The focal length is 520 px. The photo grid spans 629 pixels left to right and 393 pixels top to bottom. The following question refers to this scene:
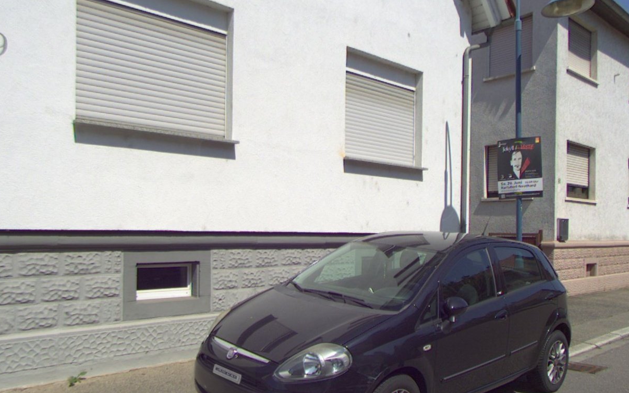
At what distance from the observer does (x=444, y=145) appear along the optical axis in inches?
343

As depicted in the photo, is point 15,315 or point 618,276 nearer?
point 15,315

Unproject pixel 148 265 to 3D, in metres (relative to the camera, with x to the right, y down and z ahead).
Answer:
(-1.80, 0.71, 5.48)

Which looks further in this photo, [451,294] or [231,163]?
[231,163]

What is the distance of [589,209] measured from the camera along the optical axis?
13.1 metres

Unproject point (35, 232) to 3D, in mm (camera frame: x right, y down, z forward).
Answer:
(-2500, 306, 4485)

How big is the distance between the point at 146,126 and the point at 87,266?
1525mm

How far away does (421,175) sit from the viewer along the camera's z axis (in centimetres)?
830

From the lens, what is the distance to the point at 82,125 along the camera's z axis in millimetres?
4806

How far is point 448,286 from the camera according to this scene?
395cm

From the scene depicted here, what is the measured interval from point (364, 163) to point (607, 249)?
30.9 feet

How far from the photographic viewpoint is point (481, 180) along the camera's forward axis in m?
13.4

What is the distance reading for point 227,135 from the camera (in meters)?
6.02

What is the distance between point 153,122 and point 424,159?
4512mm

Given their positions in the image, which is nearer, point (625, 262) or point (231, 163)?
point (231, 163)

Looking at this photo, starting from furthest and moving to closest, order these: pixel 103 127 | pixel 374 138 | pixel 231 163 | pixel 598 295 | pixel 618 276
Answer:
1. pixel 618 276
2. pixel 598 295
3. pixel 374 138
4. pixel 231 163
5. pixel 103 127

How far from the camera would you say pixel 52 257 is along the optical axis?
4604 millimetres

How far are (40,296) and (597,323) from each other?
832cm

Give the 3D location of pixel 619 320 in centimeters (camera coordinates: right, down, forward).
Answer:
(518, 203, 904)

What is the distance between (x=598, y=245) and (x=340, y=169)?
9367 millimetres

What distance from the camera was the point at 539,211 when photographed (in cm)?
1223

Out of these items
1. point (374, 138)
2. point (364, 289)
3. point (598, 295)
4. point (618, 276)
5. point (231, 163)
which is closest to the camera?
point (364, 289)

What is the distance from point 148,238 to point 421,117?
4.94 m
